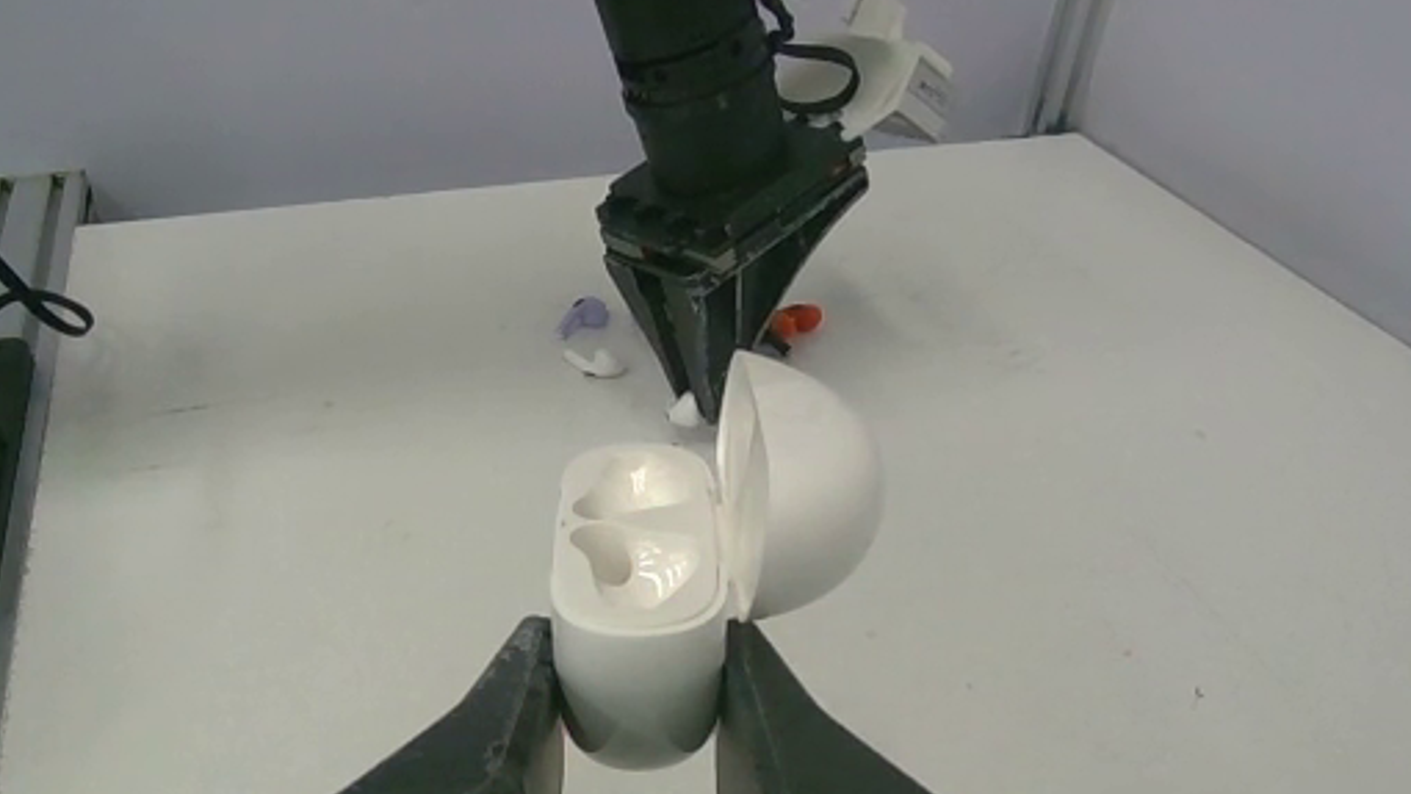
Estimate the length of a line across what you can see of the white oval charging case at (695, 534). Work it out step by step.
Actual span ≈ 4.8 cm
Edges: (562, 690), (823, 386)
Apparent span = √((823 − 562)² + (690 − 386)²) = 401 px
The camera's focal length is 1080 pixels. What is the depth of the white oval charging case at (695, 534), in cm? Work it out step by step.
Depth = focal length × actual span ÷ apparent span = 1080 × 4.8 ÷ 401 = 12.9 cm
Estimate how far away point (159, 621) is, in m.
0.396
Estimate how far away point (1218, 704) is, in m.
0.391
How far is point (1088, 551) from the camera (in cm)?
45.0
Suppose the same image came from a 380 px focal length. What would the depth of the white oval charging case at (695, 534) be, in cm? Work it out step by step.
Depth = focal length × actual span ÷ apparent span = 380 × 4.8 ÷ 401 = 4.5 cm
